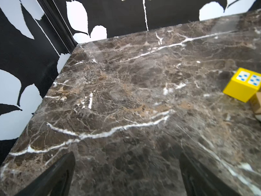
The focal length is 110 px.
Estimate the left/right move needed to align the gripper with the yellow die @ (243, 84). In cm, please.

The left-right offset of the yellow die @ (243, 84) with respect to the end effector is 15.7 cm right.

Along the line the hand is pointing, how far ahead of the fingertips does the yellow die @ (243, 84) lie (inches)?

The axial distance from the jaws to the yellow die @ (243, 84) is 2.9 in.

